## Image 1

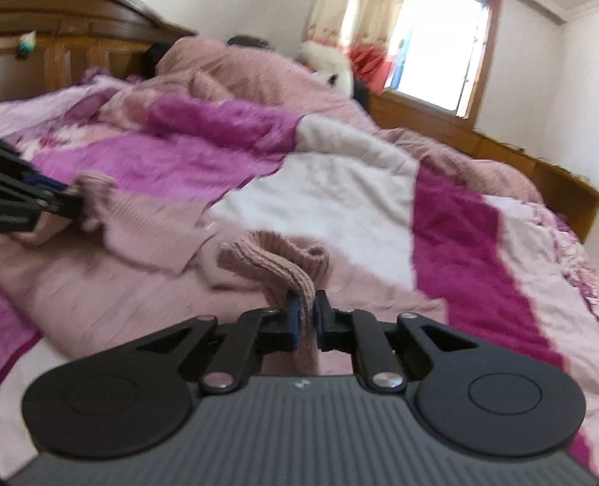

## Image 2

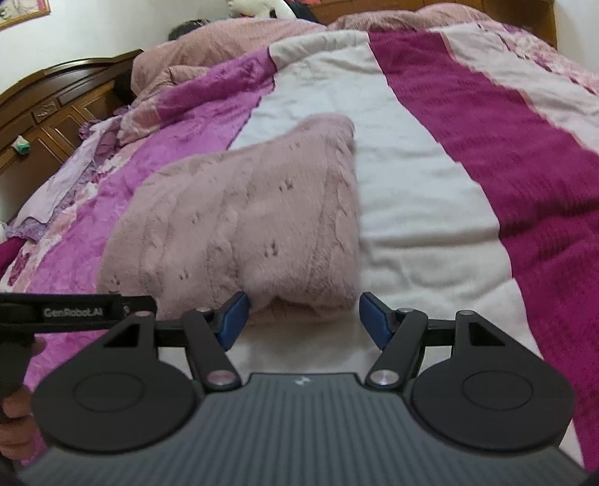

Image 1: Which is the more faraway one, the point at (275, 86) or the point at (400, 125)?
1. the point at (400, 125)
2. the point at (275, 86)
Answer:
1
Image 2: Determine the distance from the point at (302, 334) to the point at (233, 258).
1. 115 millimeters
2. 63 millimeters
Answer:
2
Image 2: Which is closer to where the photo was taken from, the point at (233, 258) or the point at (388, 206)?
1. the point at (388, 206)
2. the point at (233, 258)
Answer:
2
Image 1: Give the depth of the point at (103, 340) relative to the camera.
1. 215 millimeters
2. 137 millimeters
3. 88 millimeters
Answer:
2
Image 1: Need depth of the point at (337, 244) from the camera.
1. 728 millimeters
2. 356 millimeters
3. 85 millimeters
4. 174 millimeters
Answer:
2
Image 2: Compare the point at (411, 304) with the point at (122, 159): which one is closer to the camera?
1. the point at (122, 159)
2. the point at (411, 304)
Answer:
2
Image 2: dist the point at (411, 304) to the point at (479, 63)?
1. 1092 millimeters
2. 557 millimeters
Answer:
2
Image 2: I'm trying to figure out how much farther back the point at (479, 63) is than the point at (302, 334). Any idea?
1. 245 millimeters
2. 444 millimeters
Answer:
1
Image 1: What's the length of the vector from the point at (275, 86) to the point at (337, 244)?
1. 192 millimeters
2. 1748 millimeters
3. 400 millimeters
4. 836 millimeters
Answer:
4
